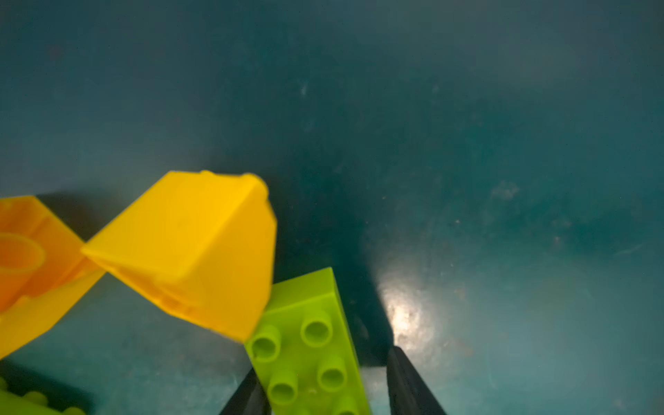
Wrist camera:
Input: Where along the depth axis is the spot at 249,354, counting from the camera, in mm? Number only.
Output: 68
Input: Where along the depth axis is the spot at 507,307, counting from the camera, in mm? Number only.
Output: 94
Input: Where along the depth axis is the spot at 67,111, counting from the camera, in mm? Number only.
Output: 72
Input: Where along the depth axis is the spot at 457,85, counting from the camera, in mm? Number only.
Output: 74
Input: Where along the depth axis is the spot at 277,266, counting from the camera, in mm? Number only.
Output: 87
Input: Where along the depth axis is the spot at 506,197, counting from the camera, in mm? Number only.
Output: 83
